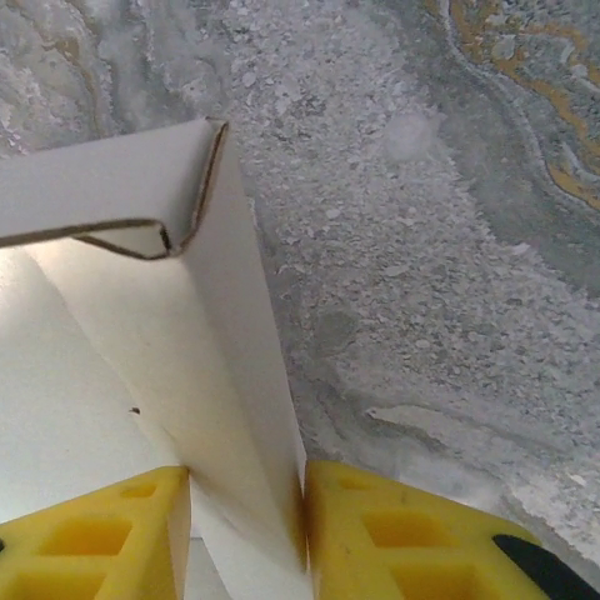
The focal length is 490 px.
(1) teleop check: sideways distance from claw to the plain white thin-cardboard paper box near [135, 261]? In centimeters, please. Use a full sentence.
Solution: The left/right displacement of the plain white thin-cardboard paper box near [135, 261] relative to the tool tip is 1.4 centimeters left.
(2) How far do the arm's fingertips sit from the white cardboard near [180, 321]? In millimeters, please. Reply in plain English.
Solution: Straight-line range from the fingertips to the white cardboard near [180, 321]: 45 millimeters.
